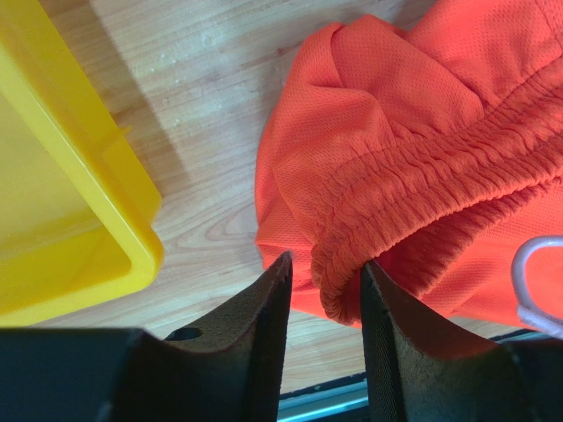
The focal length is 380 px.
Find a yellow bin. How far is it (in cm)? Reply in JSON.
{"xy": [55, 249], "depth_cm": 22.2}
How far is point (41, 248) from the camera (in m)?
0.228
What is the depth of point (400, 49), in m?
0.164
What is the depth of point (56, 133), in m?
0.138
